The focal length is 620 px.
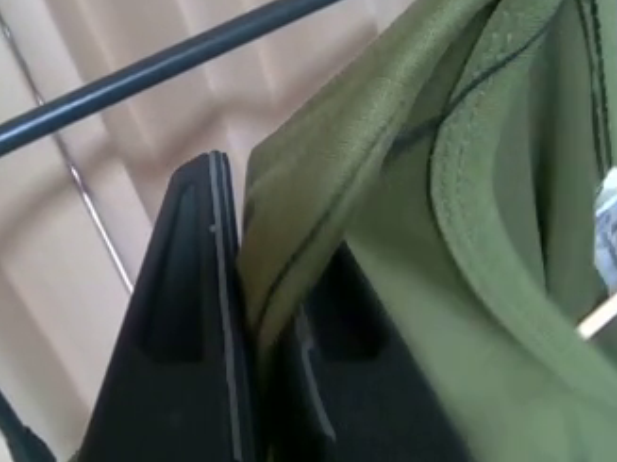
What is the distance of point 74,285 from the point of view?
0.690 m

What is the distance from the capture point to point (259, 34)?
48.6cm

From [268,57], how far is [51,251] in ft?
1.085

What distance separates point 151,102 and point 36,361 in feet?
1.174

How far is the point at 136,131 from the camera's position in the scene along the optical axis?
2.259 ft

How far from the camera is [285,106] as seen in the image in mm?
747

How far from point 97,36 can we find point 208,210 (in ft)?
1.923

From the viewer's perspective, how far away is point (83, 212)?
24.95 inches

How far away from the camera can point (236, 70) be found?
2.232ft

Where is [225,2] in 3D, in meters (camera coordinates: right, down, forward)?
(-0.090, -0.248, 0.654)

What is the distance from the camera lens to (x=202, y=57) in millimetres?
471

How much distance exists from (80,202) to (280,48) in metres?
0.286

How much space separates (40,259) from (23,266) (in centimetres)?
2.7

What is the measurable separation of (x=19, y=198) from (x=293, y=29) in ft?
1.165

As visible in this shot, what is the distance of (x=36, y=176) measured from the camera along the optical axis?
0.600m

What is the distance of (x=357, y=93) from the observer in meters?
0.097

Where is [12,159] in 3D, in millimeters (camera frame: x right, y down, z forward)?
(-300, -73, 587)

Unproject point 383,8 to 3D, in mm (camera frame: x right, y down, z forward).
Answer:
(84, -262, 742)
